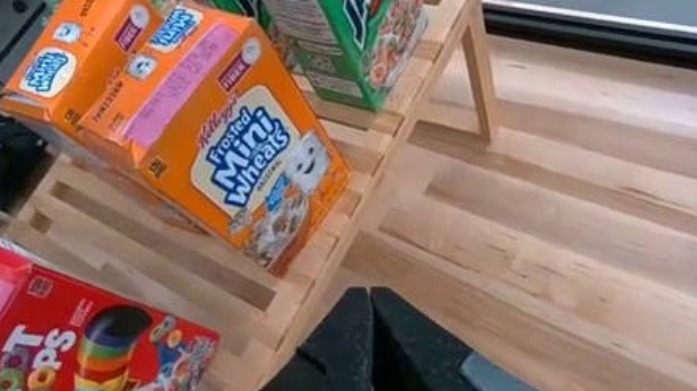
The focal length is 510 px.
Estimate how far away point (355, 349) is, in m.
0.07
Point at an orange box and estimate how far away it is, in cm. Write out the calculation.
Location: (201, 123)
Edges: (176, 205), (279, 59)
Apparent size = sqrt((279 - 176)^2 + (205 - 59)^2) = 179 px
Physical size: about 7.1 cm
Depth = focal length * physical size / apparent size = 510 * 7.1 / 179 = 20.2 cm
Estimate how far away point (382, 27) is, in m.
0.28
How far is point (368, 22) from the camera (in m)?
0.26
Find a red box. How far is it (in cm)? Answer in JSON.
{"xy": [29, 346], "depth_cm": 18.1}
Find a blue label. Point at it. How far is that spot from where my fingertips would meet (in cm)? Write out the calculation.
Where the fingertips would meet: at (373, 306), depth: about 10.9 cm
Blue label: at (254, 141), depth: about 21.7 cm
Ahead = object depth - fingertip depth = 21.7 - 10.9 = 10.8 cm
Right of the fingertips: about -4.0 cm
Down from the fingertips: about -5.2 cm
Straight-line distance = sqrt(ahead^2 + right^2 + down^2) = sqrt(10.8^2 + (-4.0)^2 + (-5.2)^2) = 12.6 cm
